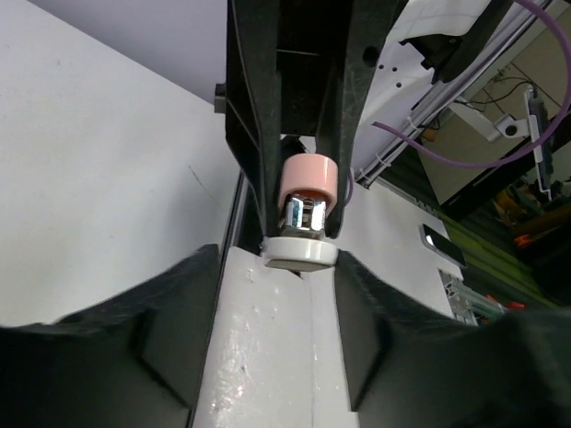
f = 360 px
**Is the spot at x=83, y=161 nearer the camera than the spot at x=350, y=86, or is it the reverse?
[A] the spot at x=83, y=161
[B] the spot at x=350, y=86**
[B] the spot at x=350, y=86

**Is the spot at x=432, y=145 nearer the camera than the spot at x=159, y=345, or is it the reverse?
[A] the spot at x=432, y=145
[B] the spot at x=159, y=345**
[B] the spot at x=159, y=345

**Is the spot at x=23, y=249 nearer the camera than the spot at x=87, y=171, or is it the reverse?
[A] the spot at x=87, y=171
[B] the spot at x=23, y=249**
[B] the spot at x=23, y=249

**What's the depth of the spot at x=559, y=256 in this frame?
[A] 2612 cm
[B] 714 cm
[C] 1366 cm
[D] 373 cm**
[D] 373 cm

